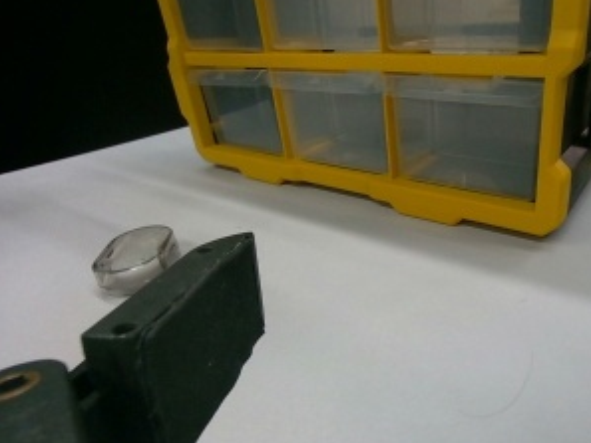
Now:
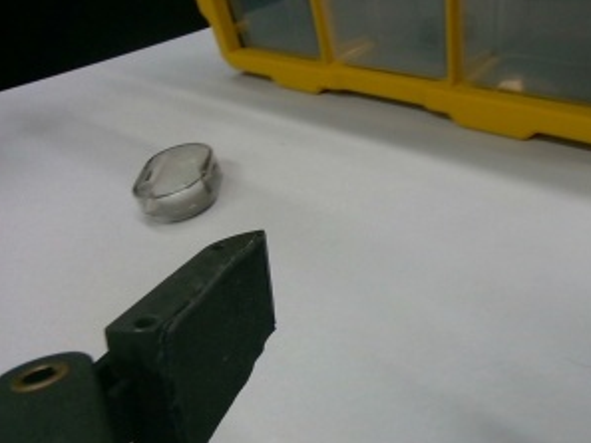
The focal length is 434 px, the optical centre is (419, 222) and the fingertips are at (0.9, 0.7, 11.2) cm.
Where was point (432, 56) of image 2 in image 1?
[379, 154]
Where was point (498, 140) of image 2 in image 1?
[431, 225]
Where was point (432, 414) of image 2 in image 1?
out of view
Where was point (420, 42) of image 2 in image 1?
[374, 142]
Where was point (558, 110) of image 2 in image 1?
[478, 199]
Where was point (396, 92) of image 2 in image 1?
[346, 184]
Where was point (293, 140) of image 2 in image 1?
[250, 224]
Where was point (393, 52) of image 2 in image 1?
[347, 150]
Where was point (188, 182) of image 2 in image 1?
[145, 259]
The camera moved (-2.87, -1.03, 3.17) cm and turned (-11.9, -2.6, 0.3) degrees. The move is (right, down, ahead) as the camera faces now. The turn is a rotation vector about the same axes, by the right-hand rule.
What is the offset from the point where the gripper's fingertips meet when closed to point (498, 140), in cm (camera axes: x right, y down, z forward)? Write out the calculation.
Match in image 1: (431, 225)
Lens distortion: small
With the camera's turn undone = (431, 225) rotated by (11.9, 2.6, -0.3) degrees = (451, 133)
Parallax in x = 451 - 498 = -47 px
Pixels from centre = 451 - 419 = 32 px
Depth = (focal length × move right - pixels from centre × move ahead) / parallax = (434 × (-2.87) - 32 × 3.17) / (-47) = (-1245.58 - 101.44) / (-47) = -1347.02 / (-47) = 28.7 cm
Right of the camera = (x - centre x) × depth / focal length = (498 - 419) × 28.7 / 434 = 5.2 cm
Down from the camera = (y - centre y) × depth / focal length = (140 - 222) × 28.7 / 434 = -5.4 cm
From the fingertips = (right, down, depth) - fingertips = (5.2, -5.4, 28.7) - (0.9, 0.7, 11.2) = (4.3, -6.1, 17.5) cm
Would closing now pinch that exact spot? no
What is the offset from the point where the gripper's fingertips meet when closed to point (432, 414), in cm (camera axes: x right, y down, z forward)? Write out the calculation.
Match in image 1: out of view, so can't triangulate
Depth ≈ 14.3 cm
Right of the camera = (x - centre x) × depth / focal length = (432 - 419) × 14.3 / 434 = 0.4 cm
Down from the camera = (y - centre y) × depth / focal length = (414 - 222) × 14.3 / 434 = 6.3 cm
From the fingertips = (right, down, depth) - fingertips = (0.4, 6.3, 14.3) - (0.9, 0.7, 11.2) = (-0.5, 5.6, 3.1) cm
Would closing now pinch that exact spot? no
